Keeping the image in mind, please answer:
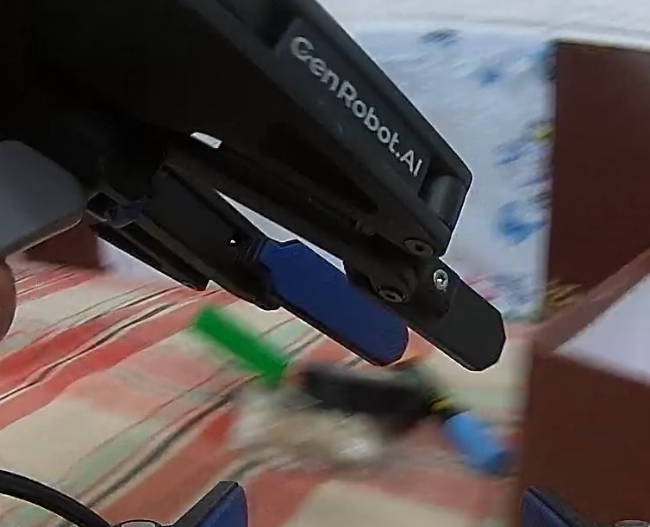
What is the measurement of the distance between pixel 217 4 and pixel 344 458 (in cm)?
25.1

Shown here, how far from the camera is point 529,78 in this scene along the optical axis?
0.469 meters

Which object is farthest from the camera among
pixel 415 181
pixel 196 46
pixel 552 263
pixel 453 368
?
pixel 552 263

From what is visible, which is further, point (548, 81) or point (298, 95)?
point (548, 81)

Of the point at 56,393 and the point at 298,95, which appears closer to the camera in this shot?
the point at 298,95

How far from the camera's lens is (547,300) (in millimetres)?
496

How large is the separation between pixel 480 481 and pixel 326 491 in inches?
3.01

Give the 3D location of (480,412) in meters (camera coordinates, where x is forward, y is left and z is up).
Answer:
(0.351, -0.089, -0.086)

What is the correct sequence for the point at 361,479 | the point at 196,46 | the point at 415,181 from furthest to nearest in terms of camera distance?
the point at 361,479 > the point at 415,181 > the point at 196,46

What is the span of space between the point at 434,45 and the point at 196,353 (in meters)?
0.306

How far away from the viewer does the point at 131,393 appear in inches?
15.29

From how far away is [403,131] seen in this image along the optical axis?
0.118 meters

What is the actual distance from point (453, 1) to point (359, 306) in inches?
16.09

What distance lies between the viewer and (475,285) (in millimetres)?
519

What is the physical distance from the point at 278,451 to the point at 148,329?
214mm

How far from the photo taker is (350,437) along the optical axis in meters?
0.304

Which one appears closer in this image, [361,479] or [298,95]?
[298,95]

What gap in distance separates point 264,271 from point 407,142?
0.243ft

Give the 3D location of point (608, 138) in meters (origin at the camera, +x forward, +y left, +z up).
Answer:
(0.450, -0.215, 0.102)

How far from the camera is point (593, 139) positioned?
1.495ft

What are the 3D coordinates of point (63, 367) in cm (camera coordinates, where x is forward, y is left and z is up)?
(42.4, 18.9, -6.9)

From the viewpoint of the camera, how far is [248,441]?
0.325 m

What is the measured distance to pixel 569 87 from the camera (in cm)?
45.6
